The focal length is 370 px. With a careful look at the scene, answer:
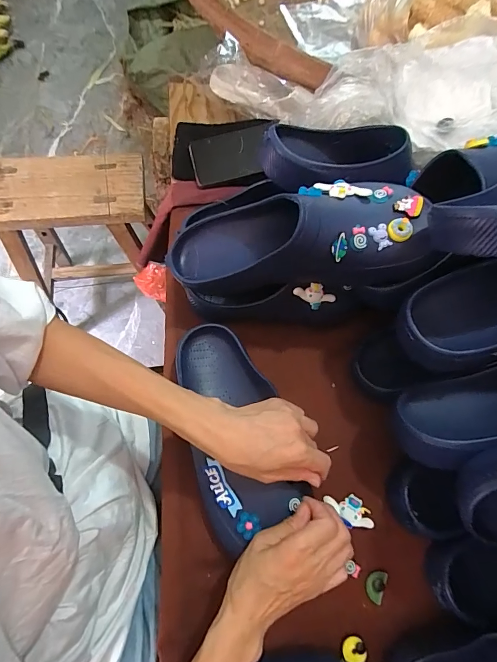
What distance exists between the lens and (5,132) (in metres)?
1.605

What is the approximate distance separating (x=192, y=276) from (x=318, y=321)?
18.5cm

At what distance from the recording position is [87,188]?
30.82 inches

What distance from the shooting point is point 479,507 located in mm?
328

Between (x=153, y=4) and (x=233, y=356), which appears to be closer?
(x=233, y=356)

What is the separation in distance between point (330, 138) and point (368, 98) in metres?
0.073

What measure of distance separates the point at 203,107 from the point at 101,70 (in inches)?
59.82

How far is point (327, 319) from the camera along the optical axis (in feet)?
1.675

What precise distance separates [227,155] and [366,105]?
8.59 inches

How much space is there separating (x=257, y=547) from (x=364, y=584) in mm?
162

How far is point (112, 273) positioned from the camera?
110.0 cm

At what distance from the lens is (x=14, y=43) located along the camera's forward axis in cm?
186.0

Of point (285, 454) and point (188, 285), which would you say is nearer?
point (285, 454)

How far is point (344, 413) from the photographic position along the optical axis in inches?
19.32

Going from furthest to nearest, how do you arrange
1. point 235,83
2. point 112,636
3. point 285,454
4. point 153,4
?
point 153,4 > point 235,83 > point 112,636 > point 285,454

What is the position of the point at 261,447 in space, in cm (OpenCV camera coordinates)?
(1.2, 10.5, 33.5)

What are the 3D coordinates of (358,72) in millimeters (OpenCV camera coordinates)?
(149, -350, 502)

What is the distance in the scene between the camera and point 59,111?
5.396ft

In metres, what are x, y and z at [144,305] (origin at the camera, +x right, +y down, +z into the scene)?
(-0.355, -0.086, 1.263)

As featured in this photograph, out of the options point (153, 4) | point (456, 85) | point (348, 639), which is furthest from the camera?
point (153, 4)

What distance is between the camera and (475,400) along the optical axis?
412 mm

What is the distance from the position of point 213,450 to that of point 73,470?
192 mm
